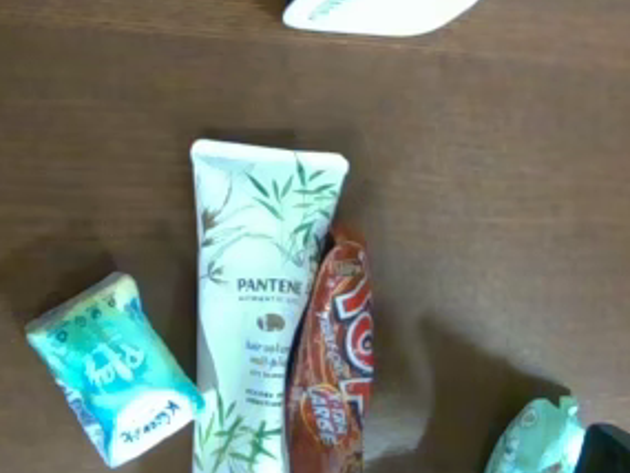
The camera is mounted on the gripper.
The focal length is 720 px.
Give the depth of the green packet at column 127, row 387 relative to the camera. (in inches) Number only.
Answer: 12.2
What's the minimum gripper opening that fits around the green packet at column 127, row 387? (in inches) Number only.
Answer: 1.9
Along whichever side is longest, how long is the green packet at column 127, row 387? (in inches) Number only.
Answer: 2.9
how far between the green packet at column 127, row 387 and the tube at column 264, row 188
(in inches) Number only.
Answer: 4.3
